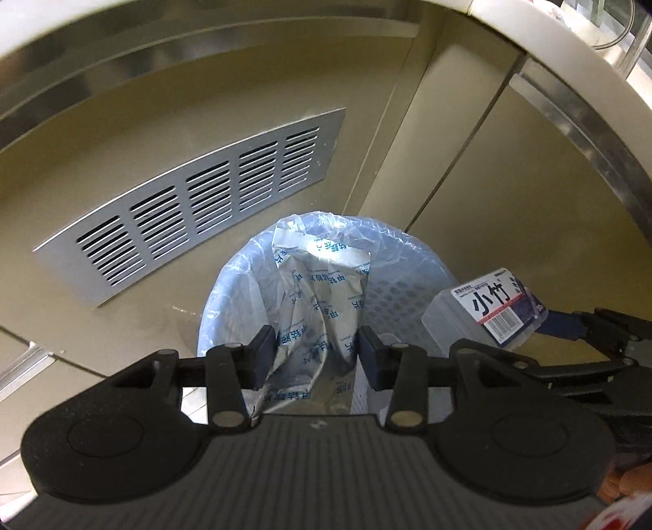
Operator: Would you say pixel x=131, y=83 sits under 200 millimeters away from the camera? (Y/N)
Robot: Y
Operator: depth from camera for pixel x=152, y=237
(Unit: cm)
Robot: 17 centimeters
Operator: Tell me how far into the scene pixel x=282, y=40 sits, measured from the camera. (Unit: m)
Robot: 0.12 meters
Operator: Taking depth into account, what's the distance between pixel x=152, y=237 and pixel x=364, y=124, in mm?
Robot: 192 millimeters
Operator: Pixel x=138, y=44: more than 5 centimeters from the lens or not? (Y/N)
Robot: Y
